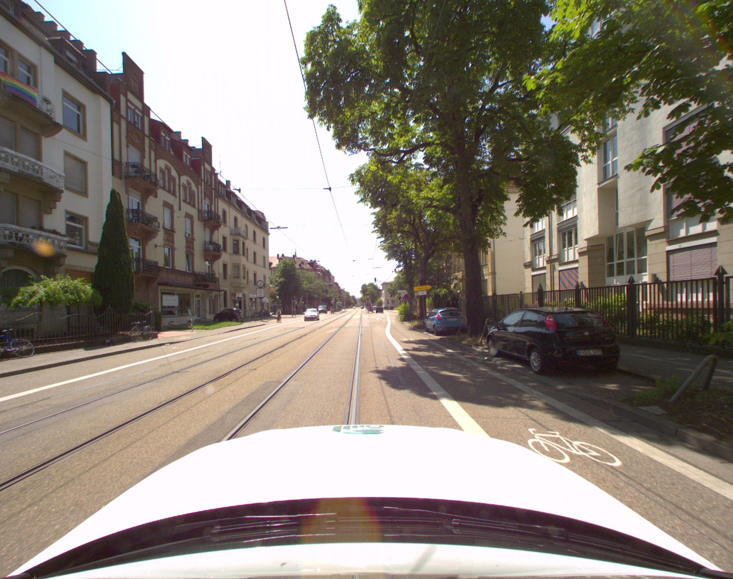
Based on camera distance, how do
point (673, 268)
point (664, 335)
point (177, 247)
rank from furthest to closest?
point (177, 247)
point (673, 268)
point (664, 335)

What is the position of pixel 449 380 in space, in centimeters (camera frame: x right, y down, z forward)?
(165, 181, 635)

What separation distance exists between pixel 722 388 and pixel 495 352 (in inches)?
194

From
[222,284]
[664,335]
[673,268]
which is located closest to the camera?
[664,335]

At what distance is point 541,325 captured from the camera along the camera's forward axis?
7.34 m

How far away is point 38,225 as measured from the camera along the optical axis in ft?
49.2

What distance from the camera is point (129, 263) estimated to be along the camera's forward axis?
15589 millimetres

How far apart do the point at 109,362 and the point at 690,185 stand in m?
13.1

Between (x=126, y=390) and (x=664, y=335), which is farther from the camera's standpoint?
(x=664, y=335)

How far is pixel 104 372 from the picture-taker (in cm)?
752

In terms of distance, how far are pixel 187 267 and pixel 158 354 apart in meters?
23.9

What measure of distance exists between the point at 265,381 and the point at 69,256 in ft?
63.9

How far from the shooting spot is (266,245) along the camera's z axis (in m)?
57.7

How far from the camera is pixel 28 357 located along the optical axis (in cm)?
949

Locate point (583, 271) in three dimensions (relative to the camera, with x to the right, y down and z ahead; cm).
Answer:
(1431, -112, 2166)

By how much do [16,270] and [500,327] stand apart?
22719 mm

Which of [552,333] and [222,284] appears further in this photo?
[222,284]

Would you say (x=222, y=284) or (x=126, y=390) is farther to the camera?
(x=222, y=284)

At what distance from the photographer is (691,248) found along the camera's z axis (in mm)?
14892

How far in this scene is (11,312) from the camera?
1269 centimetres

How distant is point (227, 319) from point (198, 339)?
654 inches

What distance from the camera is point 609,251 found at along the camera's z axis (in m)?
20.5

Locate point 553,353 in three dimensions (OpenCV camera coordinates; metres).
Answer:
(3.97, 1.38, 6.90)
